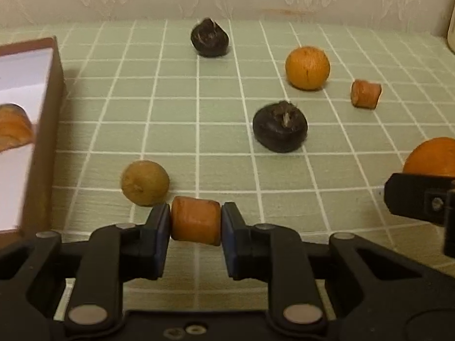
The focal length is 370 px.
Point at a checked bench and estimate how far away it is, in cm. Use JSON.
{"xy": [157, 96], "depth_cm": 30.4}
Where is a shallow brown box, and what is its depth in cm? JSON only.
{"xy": [44, 106], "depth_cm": 21.9}
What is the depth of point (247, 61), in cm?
35.4
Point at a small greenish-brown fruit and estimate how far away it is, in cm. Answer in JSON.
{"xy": [145, 181], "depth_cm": 19.8}
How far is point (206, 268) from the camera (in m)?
0.177
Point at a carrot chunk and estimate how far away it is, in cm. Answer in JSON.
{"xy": [9, 128], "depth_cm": 23.0}
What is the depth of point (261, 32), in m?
0.409
